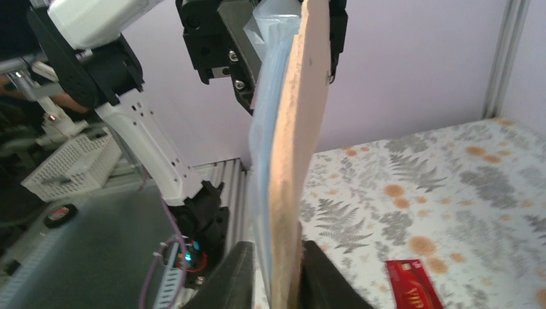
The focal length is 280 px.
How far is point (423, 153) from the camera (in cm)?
68.2
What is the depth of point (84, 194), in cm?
84.9
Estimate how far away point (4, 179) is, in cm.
157.7
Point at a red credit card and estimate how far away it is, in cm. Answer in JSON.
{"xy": [416, 296], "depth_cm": 41.3}
